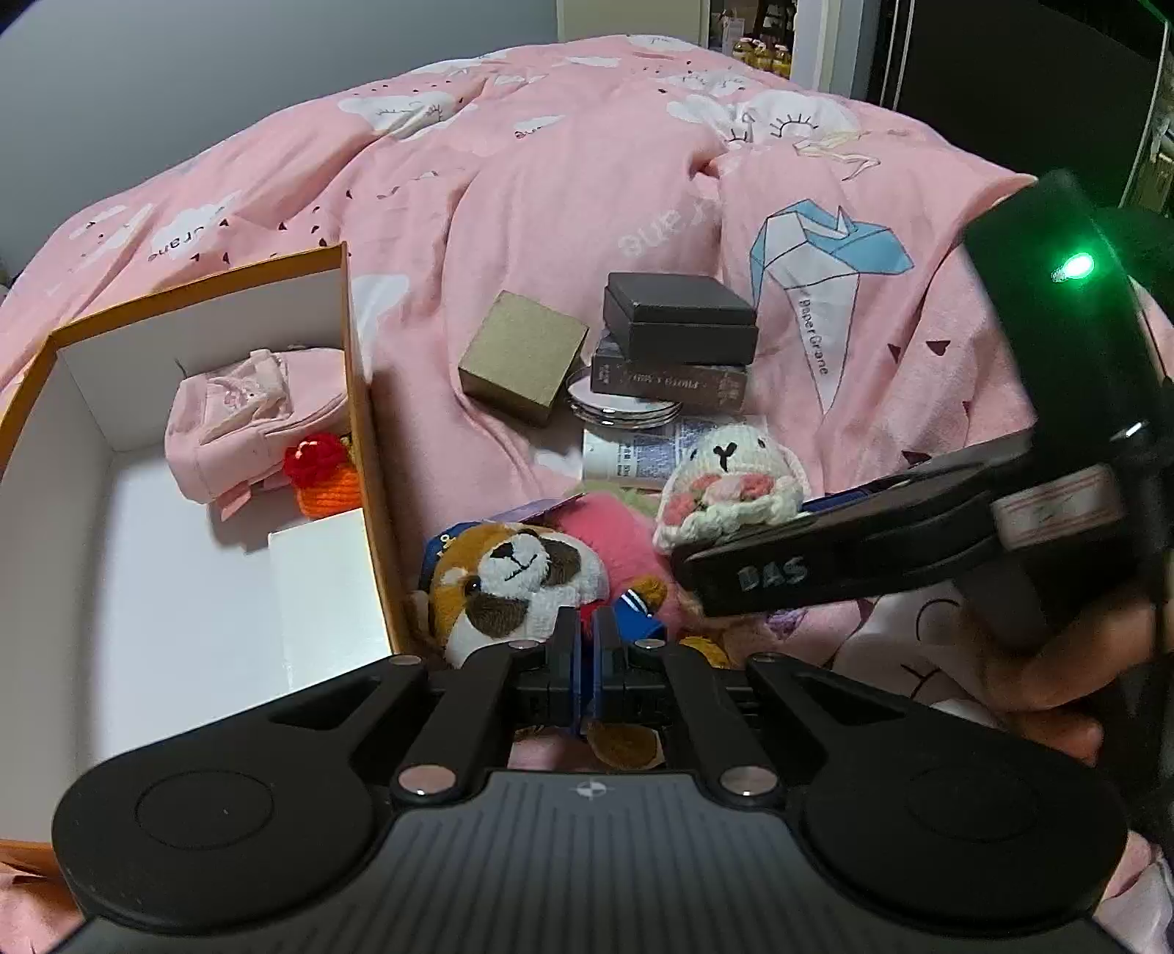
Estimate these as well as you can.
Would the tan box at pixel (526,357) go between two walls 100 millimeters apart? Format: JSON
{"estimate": true}
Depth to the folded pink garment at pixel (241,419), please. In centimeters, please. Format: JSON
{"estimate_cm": 24.8}
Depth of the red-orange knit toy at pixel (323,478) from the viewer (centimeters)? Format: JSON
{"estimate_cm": 25.5}
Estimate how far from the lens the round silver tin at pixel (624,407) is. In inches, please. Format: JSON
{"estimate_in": 12.0}
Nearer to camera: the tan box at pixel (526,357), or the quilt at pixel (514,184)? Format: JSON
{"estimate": "tan box"}
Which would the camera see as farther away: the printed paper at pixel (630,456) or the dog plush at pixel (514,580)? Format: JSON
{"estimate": "printed paper"}
